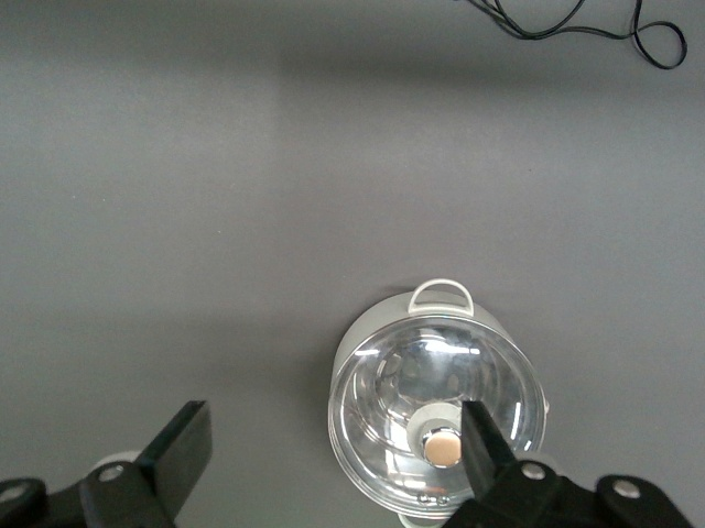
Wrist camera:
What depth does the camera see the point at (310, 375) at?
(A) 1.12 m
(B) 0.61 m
B
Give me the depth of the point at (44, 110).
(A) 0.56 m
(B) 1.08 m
A
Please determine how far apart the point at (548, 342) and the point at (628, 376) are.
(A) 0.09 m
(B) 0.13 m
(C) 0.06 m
B
